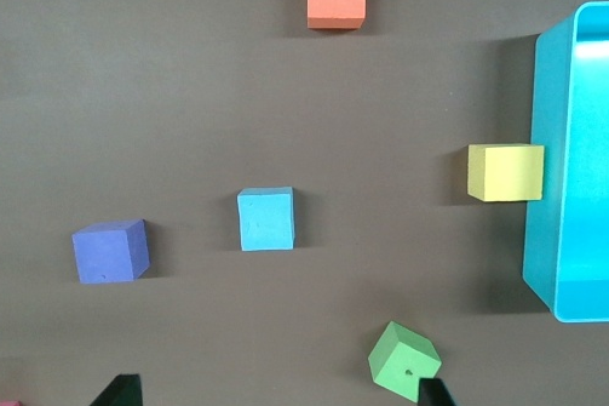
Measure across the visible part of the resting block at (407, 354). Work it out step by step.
Real size ≈ 7.6 cm
Opposite edges: (389, 389), (418, 334)
Apparent size = √((418 - 389)² + (389 - 334)²) = 62 px
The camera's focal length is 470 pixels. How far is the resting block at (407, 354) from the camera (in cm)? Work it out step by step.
Depth = focal length · real size / apparent size = 470 · 7.6 / 62 = 57.6 cm
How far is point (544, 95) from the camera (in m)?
0.52
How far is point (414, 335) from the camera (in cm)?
59.8
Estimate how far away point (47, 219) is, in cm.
57.9
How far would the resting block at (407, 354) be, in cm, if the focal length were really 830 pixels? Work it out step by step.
Depth = focal length · real size / apparent size = 830 · 7.6 / 62 = 101.7 cm
